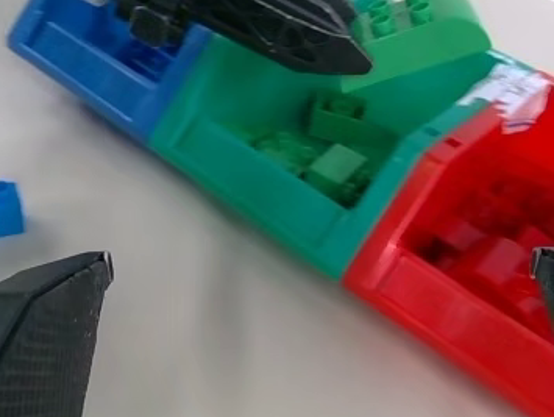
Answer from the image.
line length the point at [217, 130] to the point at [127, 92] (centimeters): 5.6
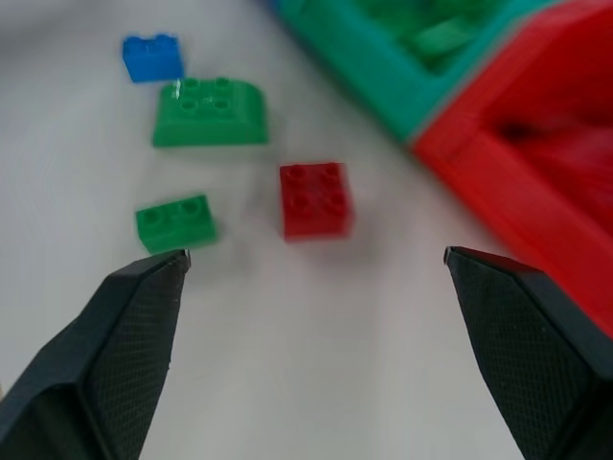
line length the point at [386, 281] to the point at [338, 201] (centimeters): 4.3
